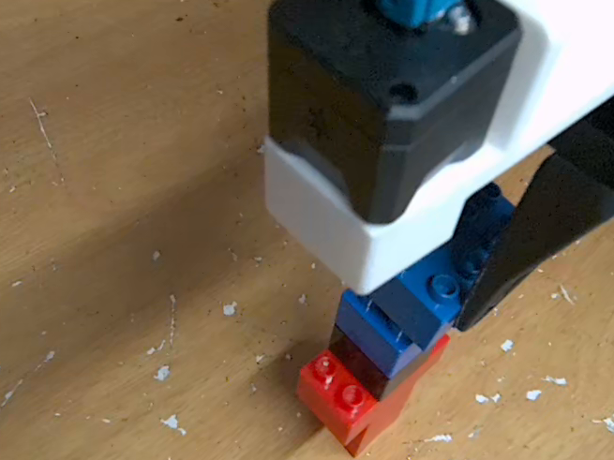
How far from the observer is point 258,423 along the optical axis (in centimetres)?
30.0

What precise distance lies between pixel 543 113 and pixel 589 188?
5.2 cm

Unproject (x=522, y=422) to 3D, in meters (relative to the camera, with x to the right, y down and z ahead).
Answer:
(0.111, 0.095, 0.322)

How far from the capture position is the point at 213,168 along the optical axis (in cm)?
39.6

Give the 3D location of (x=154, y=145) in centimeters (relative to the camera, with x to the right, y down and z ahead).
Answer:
(-9.6, -4.7, 40.0)

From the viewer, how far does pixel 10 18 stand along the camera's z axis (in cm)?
45.4

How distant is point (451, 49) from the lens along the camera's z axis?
3.81 inches

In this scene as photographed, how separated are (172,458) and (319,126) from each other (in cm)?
22.5

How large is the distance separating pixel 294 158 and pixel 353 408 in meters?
0.160

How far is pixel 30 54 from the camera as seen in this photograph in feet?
1.424

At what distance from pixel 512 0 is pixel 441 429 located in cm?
24.8

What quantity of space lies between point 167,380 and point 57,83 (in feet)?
0.716

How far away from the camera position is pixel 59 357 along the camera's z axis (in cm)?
30.5

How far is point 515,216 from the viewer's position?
0.178 meters

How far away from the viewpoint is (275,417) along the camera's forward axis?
0.995 feet

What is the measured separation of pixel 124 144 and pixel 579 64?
1.035 feet

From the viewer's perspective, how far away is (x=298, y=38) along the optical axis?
96 mm

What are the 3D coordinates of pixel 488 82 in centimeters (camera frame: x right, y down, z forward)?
(2.8, -2.1, 10.2)
